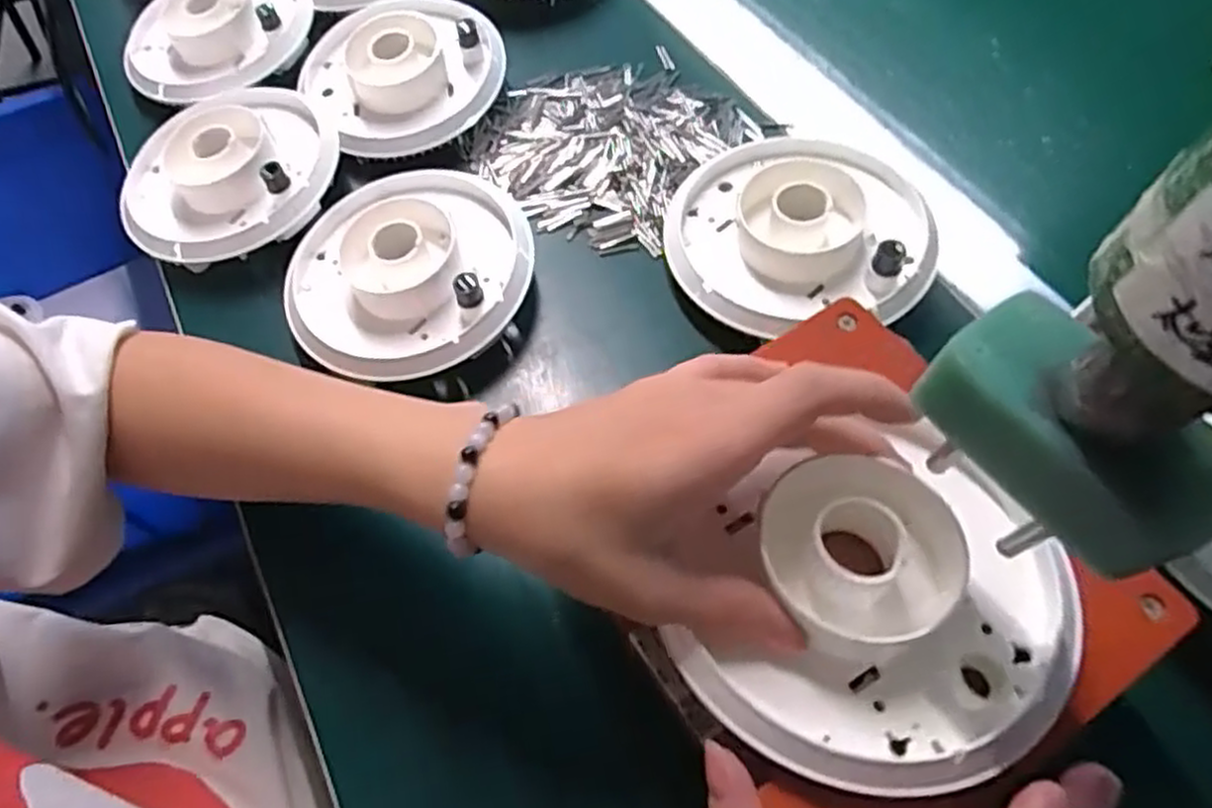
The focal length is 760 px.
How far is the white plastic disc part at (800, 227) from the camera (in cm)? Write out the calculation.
Endpoints: (662, 239), (939, 239)
Physical size ≈ 13.6 cm
Size in the image = 939 − 662 = 277 px
Distance from the camera = focal length × physical size / size in the image = 760 × 13.6 / 277 = 37.3 cm
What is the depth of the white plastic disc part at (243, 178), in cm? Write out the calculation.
Endpoints: (124, 178), (334, 178)
Physical size ≈ 11.7 cm
Size in the image = 334 − 124 = 210 px
Distance from the camera = focal length × physical size / size in the image = 760 × 11.7 / 210 = 42.3 cm
